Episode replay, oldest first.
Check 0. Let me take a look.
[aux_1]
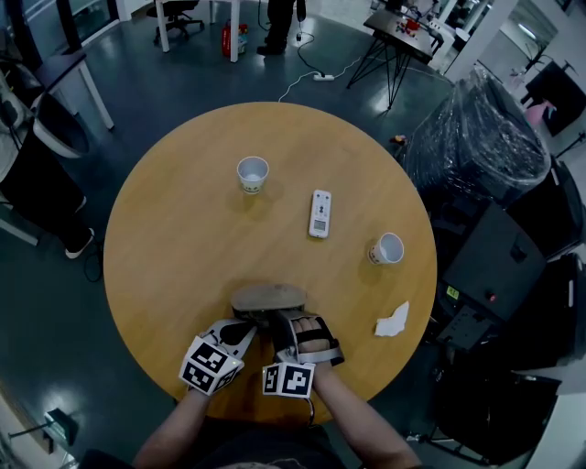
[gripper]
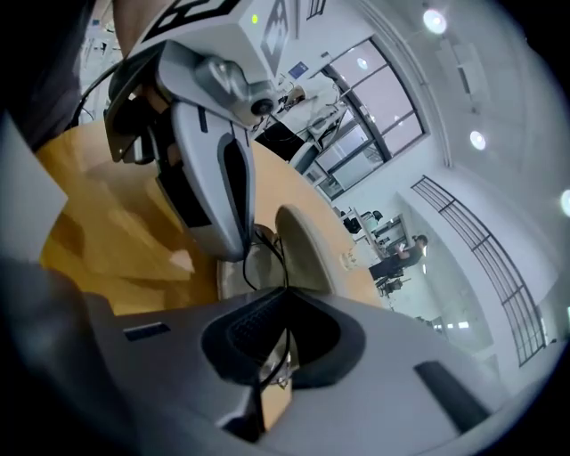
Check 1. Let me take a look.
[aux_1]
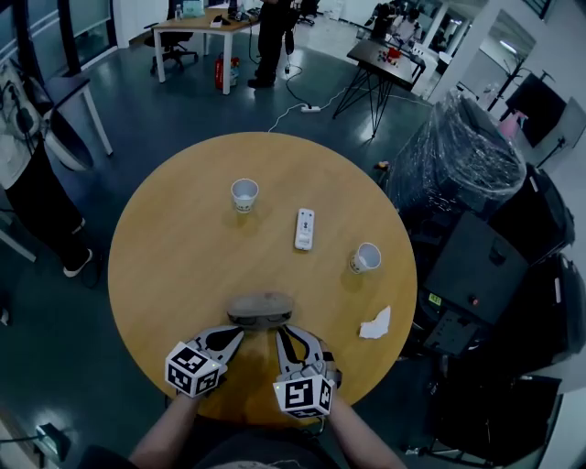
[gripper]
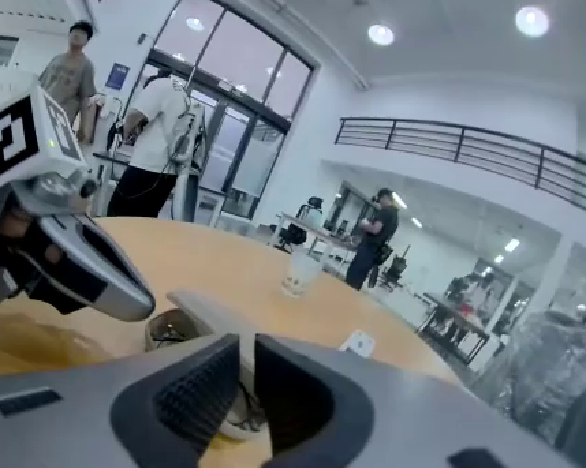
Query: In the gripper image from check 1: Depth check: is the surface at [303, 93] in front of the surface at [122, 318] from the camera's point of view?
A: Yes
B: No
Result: B
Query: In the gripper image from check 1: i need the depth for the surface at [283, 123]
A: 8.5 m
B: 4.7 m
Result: B
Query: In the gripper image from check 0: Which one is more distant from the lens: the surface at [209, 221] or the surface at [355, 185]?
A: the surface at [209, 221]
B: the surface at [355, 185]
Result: B
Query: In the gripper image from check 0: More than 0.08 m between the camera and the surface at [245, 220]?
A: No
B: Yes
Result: B
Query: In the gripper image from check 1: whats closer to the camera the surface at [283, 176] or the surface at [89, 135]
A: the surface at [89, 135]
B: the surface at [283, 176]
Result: A
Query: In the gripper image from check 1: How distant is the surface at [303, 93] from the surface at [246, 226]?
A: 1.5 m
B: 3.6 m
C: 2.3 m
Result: B
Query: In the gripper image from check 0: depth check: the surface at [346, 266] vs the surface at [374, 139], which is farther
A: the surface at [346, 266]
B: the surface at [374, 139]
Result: B
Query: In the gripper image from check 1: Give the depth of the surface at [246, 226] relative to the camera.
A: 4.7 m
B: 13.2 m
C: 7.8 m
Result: A
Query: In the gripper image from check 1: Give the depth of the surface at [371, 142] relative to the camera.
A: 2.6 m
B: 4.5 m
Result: B
